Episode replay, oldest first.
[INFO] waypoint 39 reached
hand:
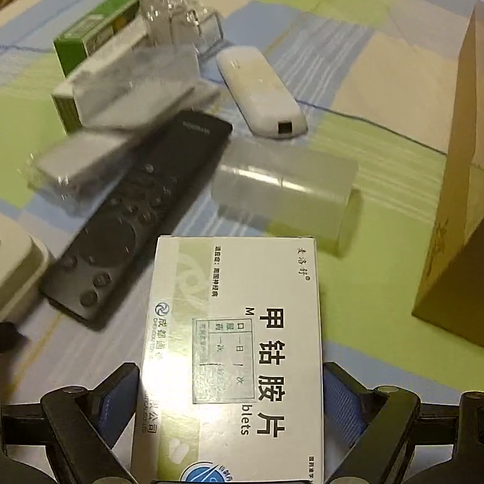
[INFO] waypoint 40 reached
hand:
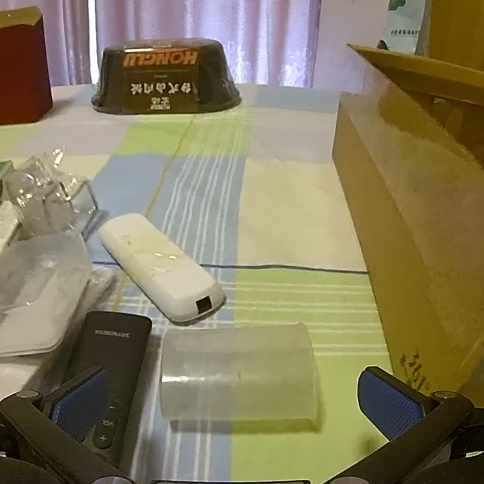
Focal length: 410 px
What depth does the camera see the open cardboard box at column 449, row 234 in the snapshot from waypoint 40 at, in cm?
around 15.4 centimetres
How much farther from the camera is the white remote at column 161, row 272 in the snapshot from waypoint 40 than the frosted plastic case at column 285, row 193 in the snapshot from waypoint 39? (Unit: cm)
4.2 centimetres
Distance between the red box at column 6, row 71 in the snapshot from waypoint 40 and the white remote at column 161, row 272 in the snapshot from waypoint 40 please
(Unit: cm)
around 41.4 centimetres
